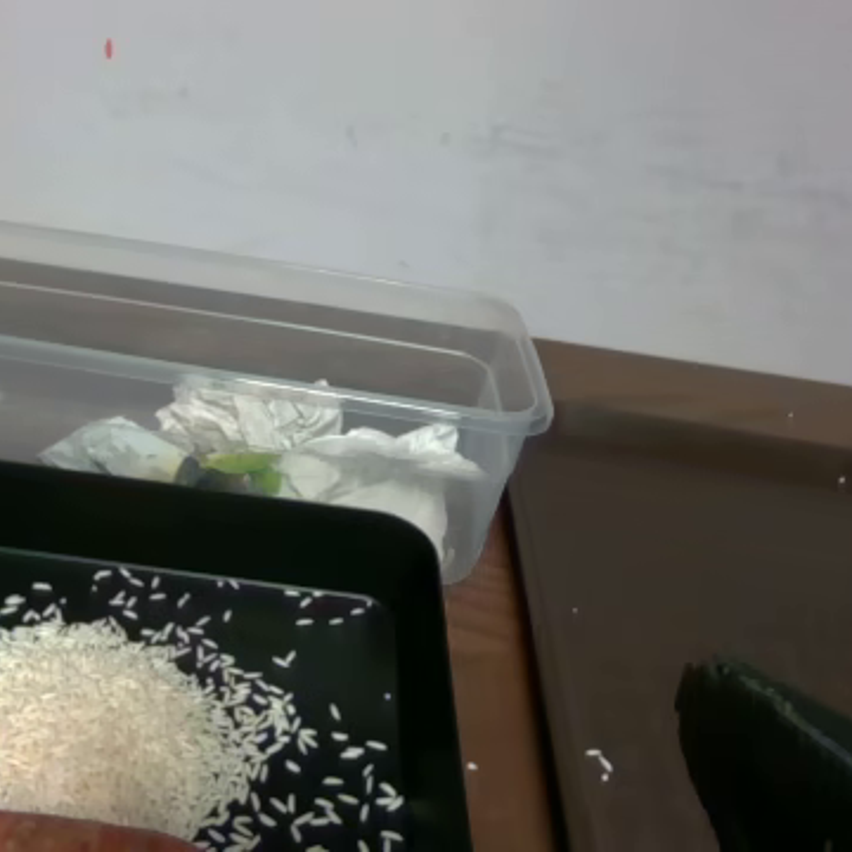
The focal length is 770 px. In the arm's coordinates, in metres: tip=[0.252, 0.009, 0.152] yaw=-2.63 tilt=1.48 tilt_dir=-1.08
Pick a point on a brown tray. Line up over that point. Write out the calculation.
Brown tray: pixel (789, 554)
Where the gripper would land: below the picture
Error right in the picture ~ 0.277 m
Error up in the picture ~ 0.250 m
Picture right, in the arm's axes = (cos(yaw), sin(yaw)) = (cos(-2.63), sin(-2.63)) = (-0.872, -0.490)
Picture up, in the arm's axes = (-sin(yaw), cos(yaw)) = (0.490, -0.872)
Move = error right * picture right + error up * picture up = 0.277 * (-0.872, -0.490) + 0.250 * (0.490, -0.872) = (-0.119, -0.354) m
Target = tip + move = (0.252, 0.009) + (-0.119, -0.354) = (0.133, -0.345) m
Distance to move = sqrt((-0.119)**2 + (-0.354)**2) = 0.373 m
Already lined up (within 0.02 m)? 0.373 >= 0.02, so no
